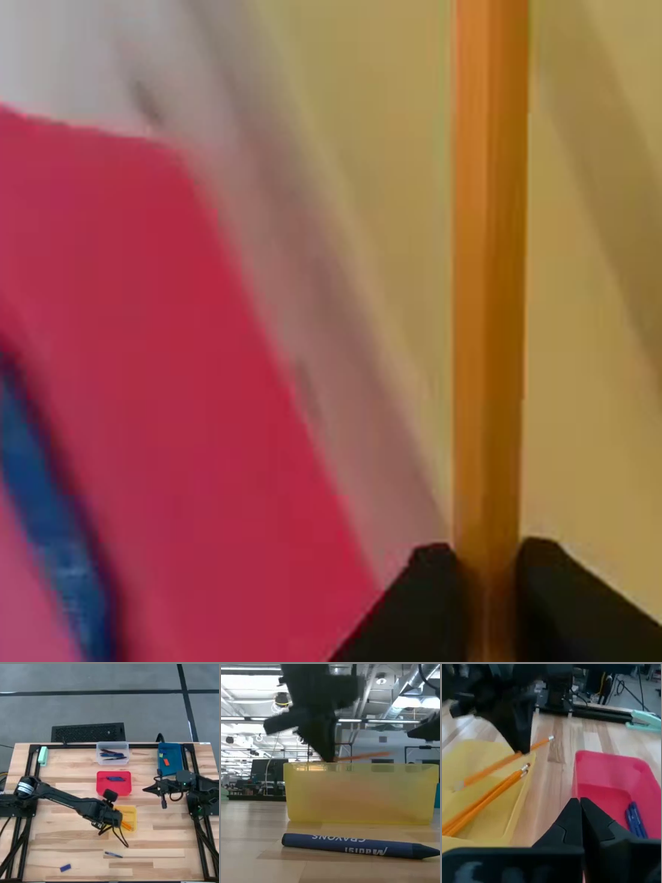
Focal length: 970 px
What's the 3D distance pixel 645,216 to the orange pencil near 487,231?
[1] 0.019 m
[2] 0.041 m
[3] 0.087 m
=> 3
Tell which is farther away: the orange pencil near 487,231 or pixel 162,490.
[1] the orange pencil near 487,231
[2] pixel 162,490
=> 2
How far into the scene is pixel 478,266, counting from the camera?
[1] 0.099 m
[2] 0.047 m
=> 1
